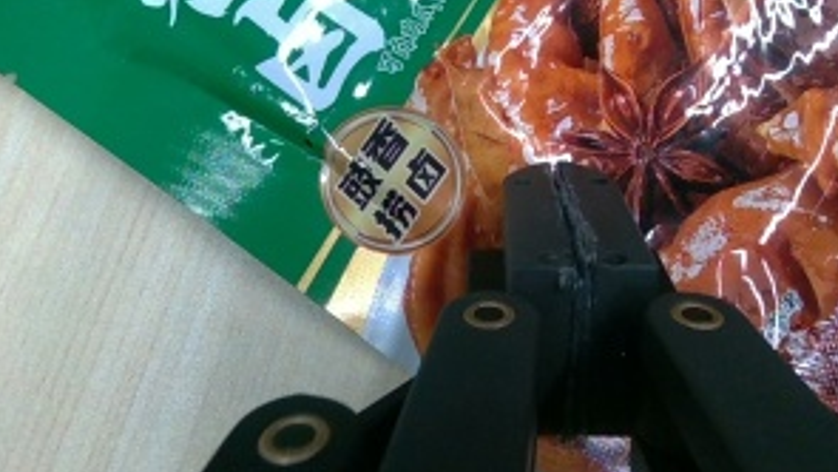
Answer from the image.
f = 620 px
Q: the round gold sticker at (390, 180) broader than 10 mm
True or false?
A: true
